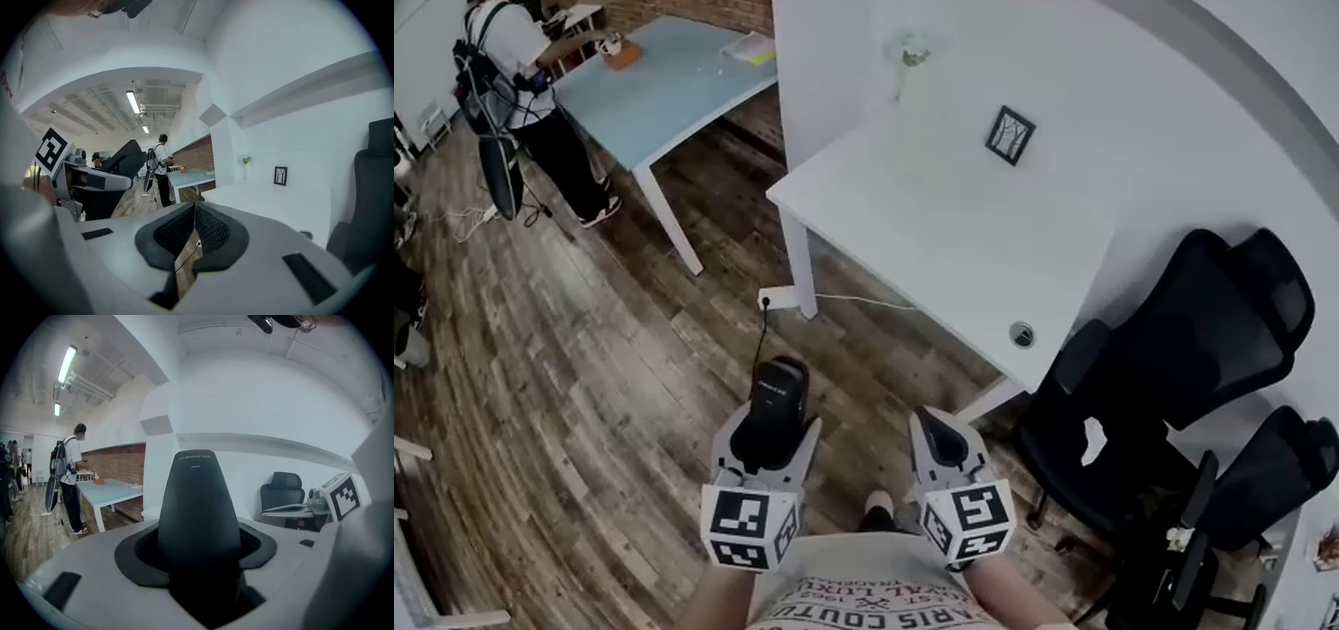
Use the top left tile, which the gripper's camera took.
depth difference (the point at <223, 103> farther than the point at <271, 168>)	22.8 centimetres
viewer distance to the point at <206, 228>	8.0 centimetres
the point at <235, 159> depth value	93.4 centimetres
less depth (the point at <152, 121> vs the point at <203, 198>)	The point at <203, 198>
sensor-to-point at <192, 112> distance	203.0 centimetres
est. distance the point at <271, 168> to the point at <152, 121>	454.3 centimetres
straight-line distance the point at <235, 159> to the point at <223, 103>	62.9 centimetres
